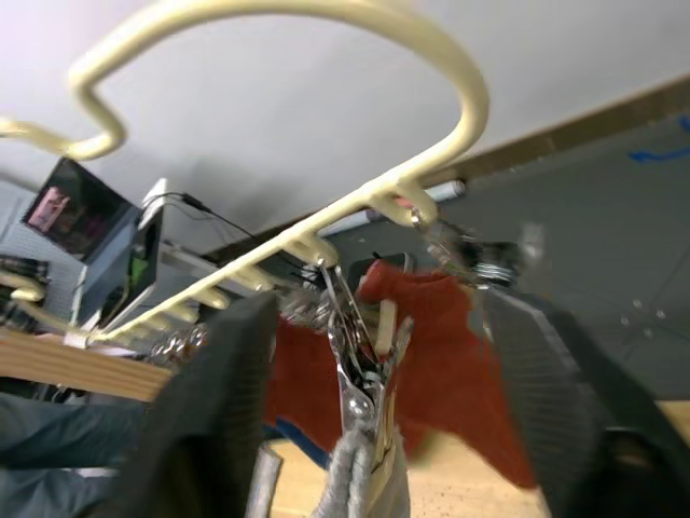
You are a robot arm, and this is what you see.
[INFO] the point at (639,462) distance to camera: 6.3 centimetres
[INFO] distance camera to the point at (494,322): 9.4 centimetres
[INFO] farther of the point at (150,214) and the point at (640,76): the point at (150,214)
[INFO] the point at (487,499) depth value: 30.9 centimetres
[INFO] estimated depth of the point at (59,371): 47.3 centimetres
